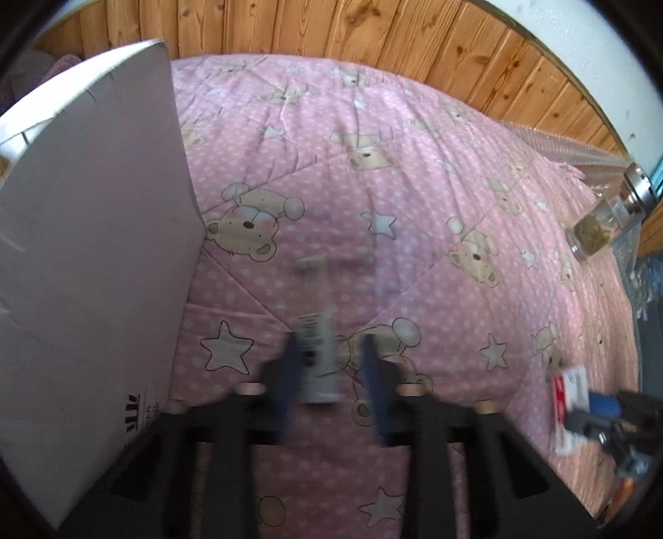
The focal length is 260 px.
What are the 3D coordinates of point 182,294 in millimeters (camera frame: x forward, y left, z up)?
(121, 78, -11)

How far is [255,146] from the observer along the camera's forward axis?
0.192m

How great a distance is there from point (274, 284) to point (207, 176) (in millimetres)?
105

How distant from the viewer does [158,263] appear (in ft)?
0.297

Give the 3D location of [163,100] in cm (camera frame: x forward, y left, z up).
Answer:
(6.3, 6.0, 6.4)

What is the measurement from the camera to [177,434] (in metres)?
0.052

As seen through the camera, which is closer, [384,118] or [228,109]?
[228,109]

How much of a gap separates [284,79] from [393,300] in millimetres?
310

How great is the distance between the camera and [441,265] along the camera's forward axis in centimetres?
17.4

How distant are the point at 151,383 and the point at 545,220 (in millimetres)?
423

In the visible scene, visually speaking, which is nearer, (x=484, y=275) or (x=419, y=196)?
(x=484, y=275)

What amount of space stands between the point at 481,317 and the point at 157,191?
0.680 feet

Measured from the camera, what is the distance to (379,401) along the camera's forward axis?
7.3cm

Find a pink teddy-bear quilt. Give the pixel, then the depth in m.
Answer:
(373, 207), 0.184 m

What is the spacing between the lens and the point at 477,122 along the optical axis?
1.088 ft

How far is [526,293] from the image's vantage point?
0.184 meters

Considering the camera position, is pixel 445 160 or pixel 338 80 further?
pixel 338 80

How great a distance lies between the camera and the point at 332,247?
0.162 meters

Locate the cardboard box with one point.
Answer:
[91, 257]
